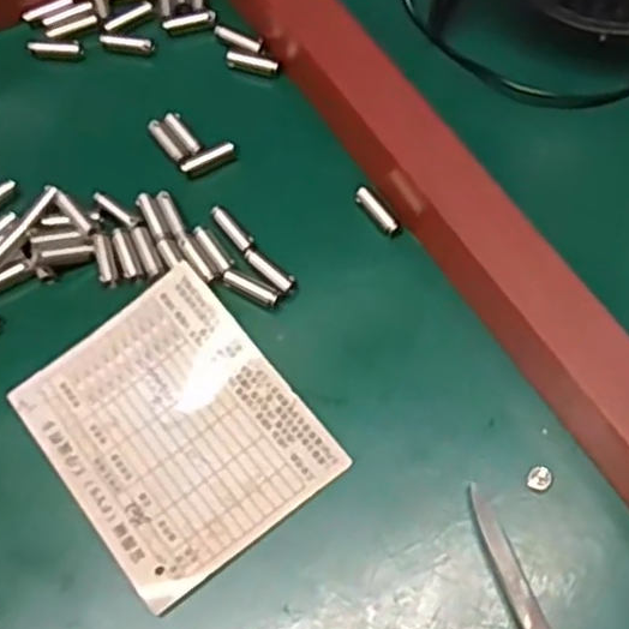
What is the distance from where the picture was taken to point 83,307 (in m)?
0.35

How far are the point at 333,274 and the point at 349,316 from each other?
0.02m

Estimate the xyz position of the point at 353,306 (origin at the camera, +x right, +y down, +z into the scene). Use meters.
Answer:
(0.016, -0.003, 0.339)

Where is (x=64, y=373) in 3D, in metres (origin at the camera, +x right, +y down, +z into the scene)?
(-0.099, 0.024, 0.336)

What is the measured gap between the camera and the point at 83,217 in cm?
36.2

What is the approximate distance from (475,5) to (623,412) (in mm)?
223

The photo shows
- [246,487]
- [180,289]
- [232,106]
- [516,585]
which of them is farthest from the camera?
[232,106]

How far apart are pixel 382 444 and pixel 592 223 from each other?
133 millimetres

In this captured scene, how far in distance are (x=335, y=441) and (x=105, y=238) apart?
0.435 feet

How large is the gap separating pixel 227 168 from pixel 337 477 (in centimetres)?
14.9

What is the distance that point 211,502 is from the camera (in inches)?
12.07

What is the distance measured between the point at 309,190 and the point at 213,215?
42 mm

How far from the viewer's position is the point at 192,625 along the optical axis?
0.29 metres

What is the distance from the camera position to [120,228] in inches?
14.24

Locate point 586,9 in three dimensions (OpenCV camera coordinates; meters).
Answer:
(0.115, -0.129, 0.365)

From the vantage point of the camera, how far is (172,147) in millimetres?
378

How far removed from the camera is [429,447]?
1.031 ft

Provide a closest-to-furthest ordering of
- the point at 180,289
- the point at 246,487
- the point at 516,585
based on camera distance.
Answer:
the point at 516,585
the point at 246,487
the point at 180,289

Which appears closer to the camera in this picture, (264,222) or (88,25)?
(264,222)

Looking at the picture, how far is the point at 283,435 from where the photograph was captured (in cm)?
31.8

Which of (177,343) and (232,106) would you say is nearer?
(177,343)

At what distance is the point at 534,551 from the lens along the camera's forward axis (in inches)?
11.60

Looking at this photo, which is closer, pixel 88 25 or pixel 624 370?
pixel 624 370
